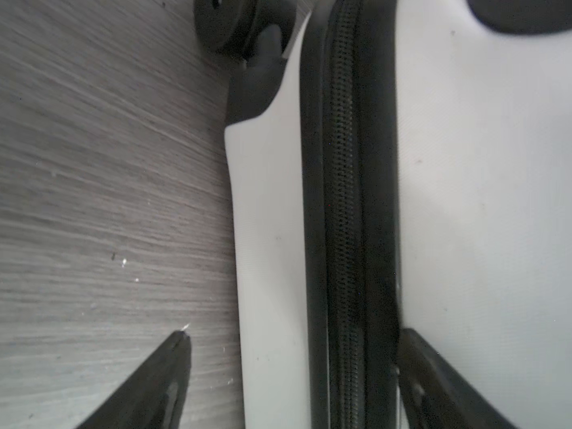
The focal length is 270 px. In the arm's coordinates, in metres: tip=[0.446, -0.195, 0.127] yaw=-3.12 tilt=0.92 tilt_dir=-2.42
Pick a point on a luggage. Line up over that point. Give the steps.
Luggage: pixel (449, 159)
Going straight down, the gripper lands at: (162, 289)
Offset right in the image ≈ 0.024 m
Offset up in the image ≈ 0.059 m
Image right, in the arm's axes = (cos(yaw), sin(yaw)) = (cos(-3.12), sin(-3.12)) = (-1.000, -0.022)
Image up, in the arm's axes = (-sin(yaw), cos(yaw)) = (0.022, -1.000)
Move = offset right × image right + offset up × image up = 0.024 × (-1.000, -0.022) + 0.059 × (0.022, -1.000) = (-0.023, -0.060) m
New position = tip + move = (0.446, -0.195) + (-0.023, -0.060) = (0.423, -0.255) m
Length of the move = √((-0.023)² + (-0.060)²) = 0.064 m
Lined up already (within 0.02 m)? 0.064 ≥ 0.02, so no
